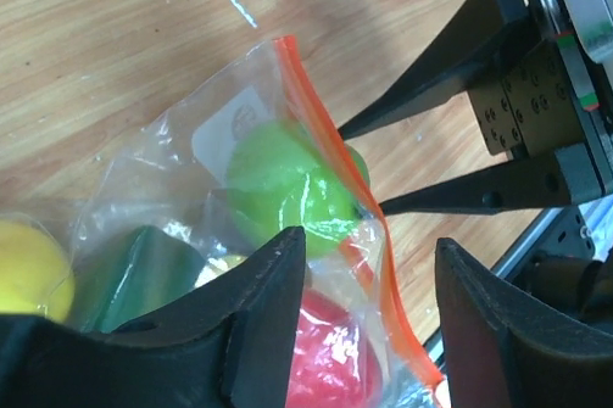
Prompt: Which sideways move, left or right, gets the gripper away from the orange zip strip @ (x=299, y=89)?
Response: Right

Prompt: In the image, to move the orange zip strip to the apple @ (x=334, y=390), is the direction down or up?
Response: Down

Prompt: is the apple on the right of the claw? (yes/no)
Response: No

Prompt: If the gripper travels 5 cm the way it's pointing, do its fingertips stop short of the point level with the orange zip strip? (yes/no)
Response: Yes

